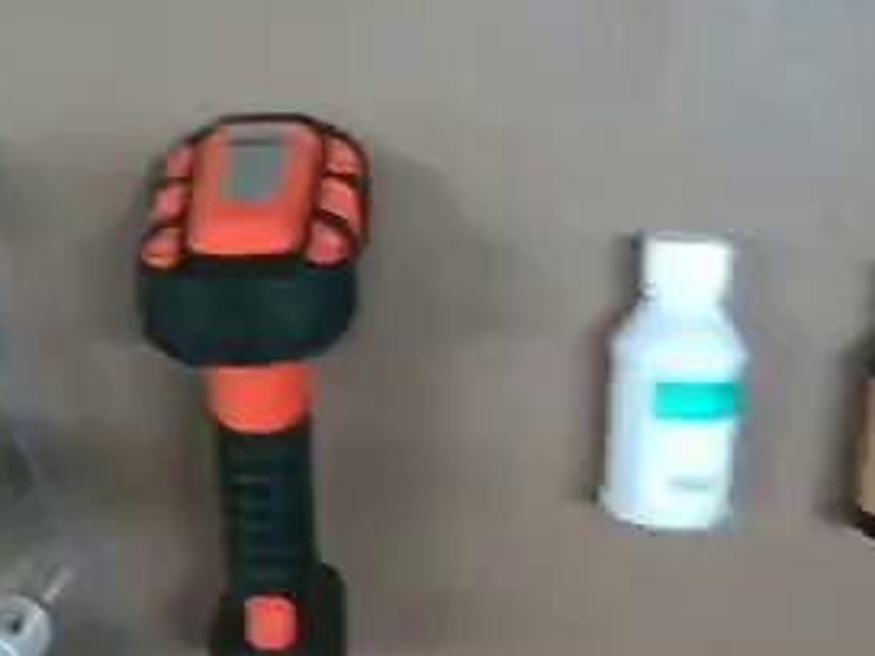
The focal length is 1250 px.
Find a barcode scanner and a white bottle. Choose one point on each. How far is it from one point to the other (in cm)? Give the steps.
Barcode scanner: pixel (262, 197), depth ≈ 38.9 cm
White bottle: pixel (677, 355), depth ≈ 42.6 cm
Offset across the image ≈ 14.6 cm
Depth offset = 42.6 - 38.9 = 3.7 cm
Straight-line distance = sqrt(offset across the image^2 + depth offset^2) = sqrt(14.6^2 + 3.7^2) = 15.1 cm
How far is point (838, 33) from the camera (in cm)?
42.6
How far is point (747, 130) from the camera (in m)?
0.438
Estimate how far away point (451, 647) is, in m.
0.511
